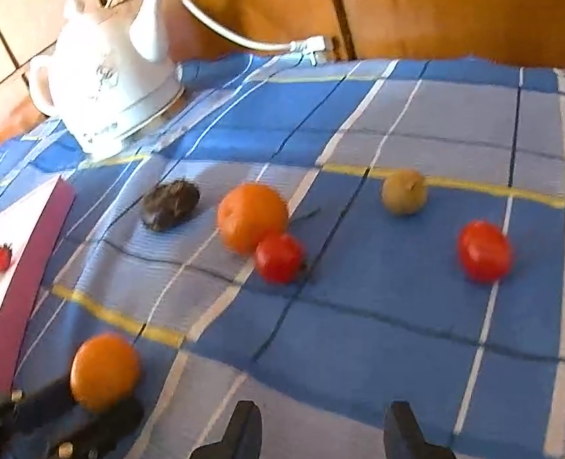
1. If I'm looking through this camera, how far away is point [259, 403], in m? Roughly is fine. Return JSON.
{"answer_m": 0.16}
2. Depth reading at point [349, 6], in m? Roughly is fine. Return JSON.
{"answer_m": 0.42}
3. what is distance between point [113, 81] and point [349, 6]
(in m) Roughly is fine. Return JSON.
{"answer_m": 0.27}
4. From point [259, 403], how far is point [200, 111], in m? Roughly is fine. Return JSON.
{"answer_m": 0.35}
